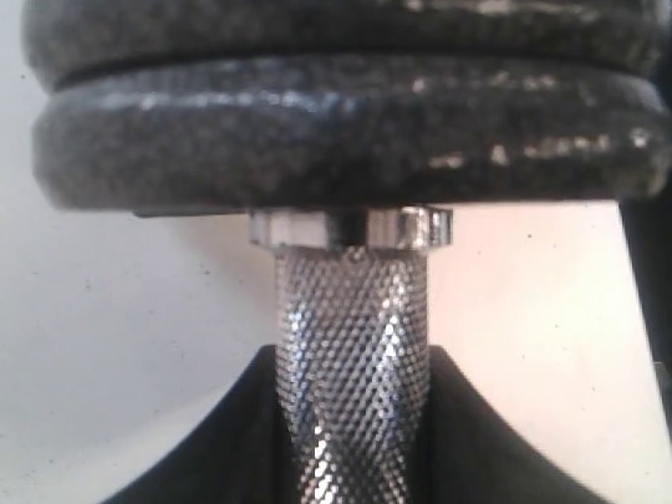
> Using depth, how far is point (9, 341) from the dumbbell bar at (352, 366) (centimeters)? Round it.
8 cm
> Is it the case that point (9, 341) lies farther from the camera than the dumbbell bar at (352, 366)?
Yes
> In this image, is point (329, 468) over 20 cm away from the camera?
No
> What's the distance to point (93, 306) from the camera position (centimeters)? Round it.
13 cm
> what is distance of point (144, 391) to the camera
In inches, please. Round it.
5 in
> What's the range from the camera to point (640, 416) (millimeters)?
195 mm
